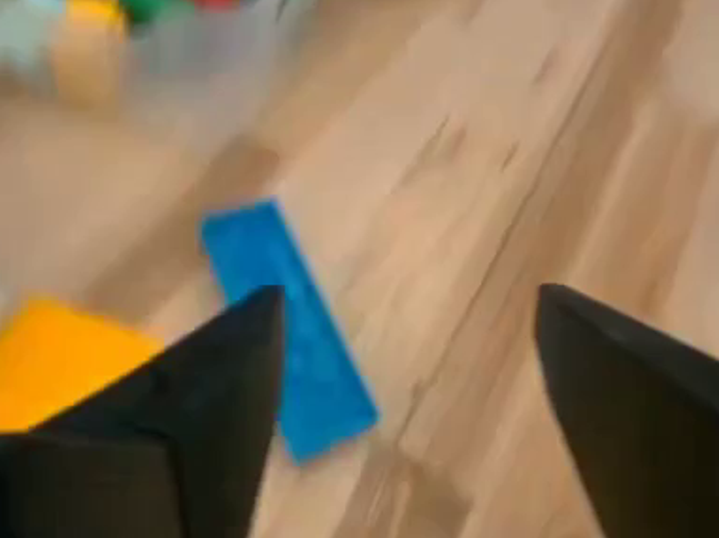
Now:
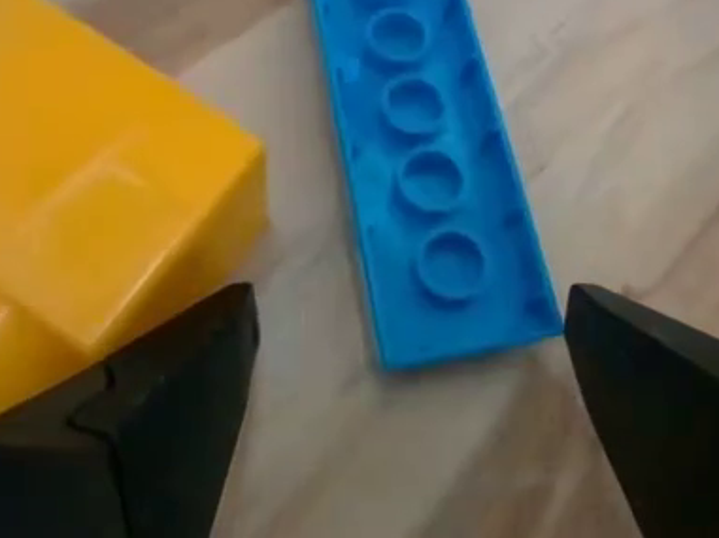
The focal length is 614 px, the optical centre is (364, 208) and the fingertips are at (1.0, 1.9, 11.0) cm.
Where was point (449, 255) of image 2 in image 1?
[316, 393]
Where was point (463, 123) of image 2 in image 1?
[309, 315]
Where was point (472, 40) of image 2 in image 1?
[307, 274]
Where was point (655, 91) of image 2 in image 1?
[415, 266]
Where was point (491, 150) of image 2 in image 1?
[327, 330]
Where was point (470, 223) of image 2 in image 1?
[323, 372]
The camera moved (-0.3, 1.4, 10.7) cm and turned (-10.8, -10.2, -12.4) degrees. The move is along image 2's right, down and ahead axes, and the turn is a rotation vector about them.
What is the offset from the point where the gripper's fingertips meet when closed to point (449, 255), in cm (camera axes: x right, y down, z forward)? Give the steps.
In image 1: (316, 393)
Lens distortion: small
With the camera's turn undone = (316, 393) rotated by (10.8, 10.2, 12.4) degrees = (400, 270)
Parallax in x = 400 - 449 = -49 px
Pixels from centre = 400 - 364 = 36 px
Depth = (focal length * move right - pixels from centre * move ahead) / parallax = (614 * (-0.3) - 36 * 10.7) / (-49) = (-184.2 - 385.2) / (-49) = -569.4 / (-49) = 11.6 cm
Right of the camera = (x - centre x) * depth / focal length = (449 - 364) * 11.6 / 614 = 1.6 cm
Down from the camera = (y - centre y) * depth / focal length = (255 - 208) * 11.6 / 614 = 0.9 cm
Offset = (right, down, depth) - fingertips = (1.6, 0.9, 11.6) - (1.0, 1.9, 11.0) = (0.6, -1.0, 0.6) cm
Between the fingers? maybe
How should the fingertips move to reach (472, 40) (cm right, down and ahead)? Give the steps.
In image 1: (307, 274)
Lens distortion: small
With the camera's turn undone = (307, 274) rotated by (10.8, 10.2, 12.4) degrees = (416, 157)
Parallax in y = 157 - 40 = 117 px
Pixels from centre = 157 - 208 = -51 px
Depth = (focal length * move down - pixels from centre * move ahead) / parallax = (614 * 1.4 - (-51) * 10.7) / 117 = (859.6 - (-545.7)) / 117 = 1405.3 / 117 = 12.0 cm
Right of the camera = (x - centre x) * depth / focal length = (472 - 364) * 12.0 / 614 = 2.1 cm
Down from the camera = (y - centre y) * depth / focal length = (40 - 208) * 12.0 / 614 = -3.3 cm
Offset = (right, down, depth) - fingertips = (2.1, -3.3, 12.0) - (1.0, 1.9, 11.0) = (1.1, -5.2, 1.0) cm
Between the fingers? no
